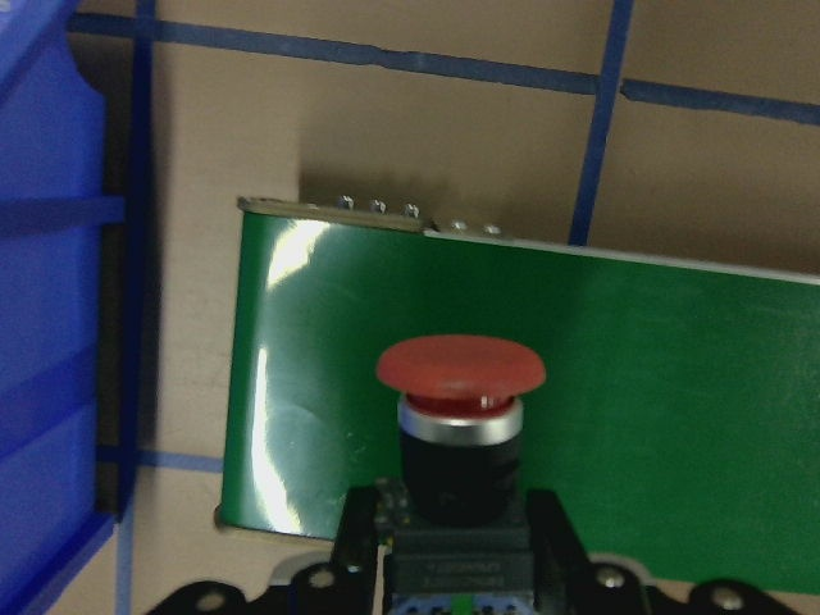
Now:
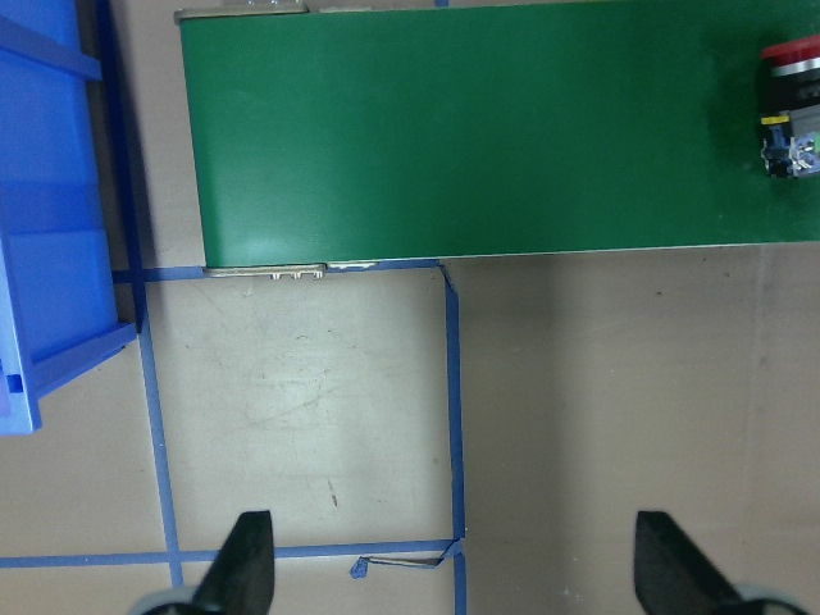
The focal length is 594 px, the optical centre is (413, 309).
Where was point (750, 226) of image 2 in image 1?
out of view
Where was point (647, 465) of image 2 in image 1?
out of view
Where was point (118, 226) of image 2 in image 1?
[114, 395]
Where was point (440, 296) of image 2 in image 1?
hidden
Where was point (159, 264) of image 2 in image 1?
[158, 447]
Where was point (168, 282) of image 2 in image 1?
[166, 471]
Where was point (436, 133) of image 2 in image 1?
[553, 410]
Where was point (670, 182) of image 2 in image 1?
out of view
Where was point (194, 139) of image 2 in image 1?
[233, 361]
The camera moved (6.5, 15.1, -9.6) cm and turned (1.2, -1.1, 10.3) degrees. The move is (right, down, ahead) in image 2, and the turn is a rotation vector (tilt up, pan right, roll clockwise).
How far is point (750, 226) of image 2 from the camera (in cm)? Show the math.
Same point in image 1: out of view, so can't triangulate
Estimated depth ≈ 38.3 cm
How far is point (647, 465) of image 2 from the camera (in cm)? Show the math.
Same point in image 1: out of view, so can't triangulate
Estimated depth ≈ 48.9 cm
